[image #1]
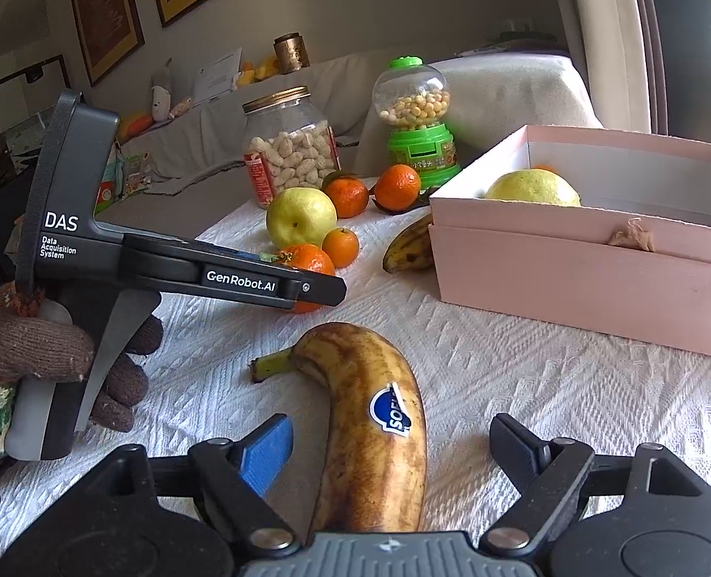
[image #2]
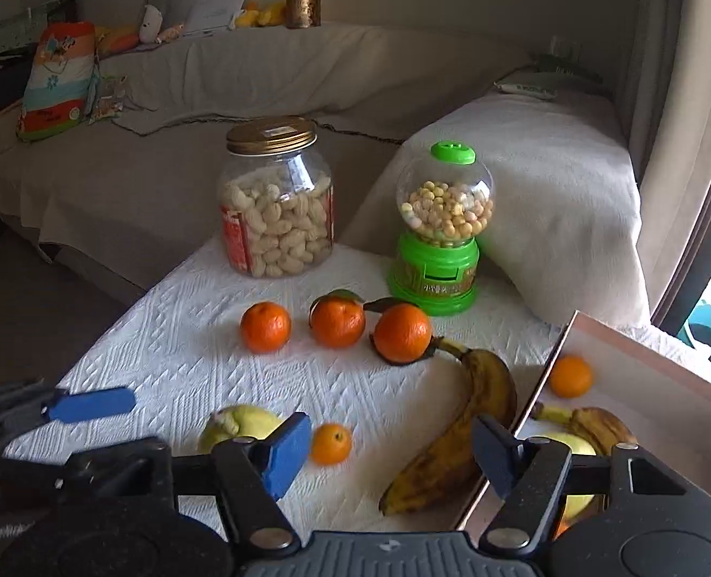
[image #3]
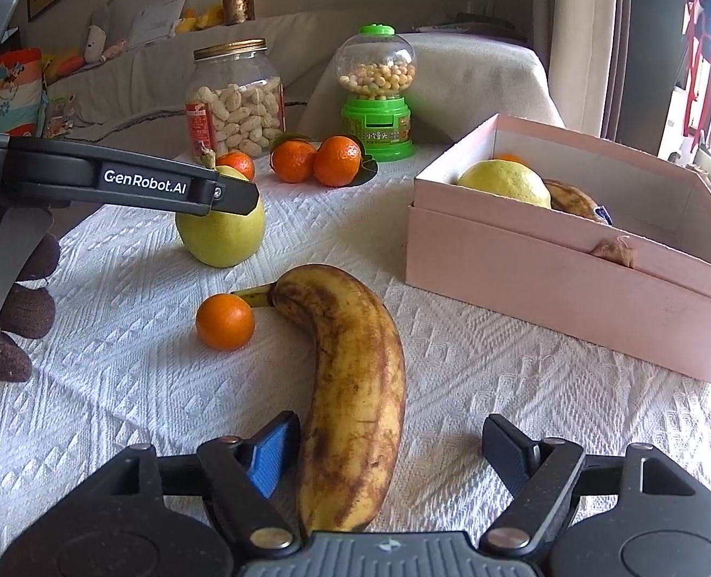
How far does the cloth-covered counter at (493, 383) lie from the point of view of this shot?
About 17.1 centimetres from the camera.
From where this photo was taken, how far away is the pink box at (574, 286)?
The camera is 17.6 centimetres from the pink box at (574, 286).
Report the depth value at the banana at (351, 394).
I'd estimate 13.4 centimetres.
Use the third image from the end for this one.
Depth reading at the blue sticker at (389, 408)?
Looks like 13.3 centimetres.
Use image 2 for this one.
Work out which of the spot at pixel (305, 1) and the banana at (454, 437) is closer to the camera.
The banana at (454, 437) is the nearer one.
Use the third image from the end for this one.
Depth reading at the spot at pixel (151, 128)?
The depth is 162.0 centimetres.
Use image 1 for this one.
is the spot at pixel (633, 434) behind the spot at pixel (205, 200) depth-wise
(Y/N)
N
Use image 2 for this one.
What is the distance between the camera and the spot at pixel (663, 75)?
Depth: 33.4 centimetres.
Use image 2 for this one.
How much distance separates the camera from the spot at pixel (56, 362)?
Estimated at 94.7 centimetres.
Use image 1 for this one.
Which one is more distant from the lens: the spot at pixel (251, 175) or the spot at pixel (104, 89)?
That's the spot at pixel (104, 89).
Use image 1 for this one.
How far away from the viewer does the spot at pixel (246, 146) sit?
47.3 centimetres from the camera.
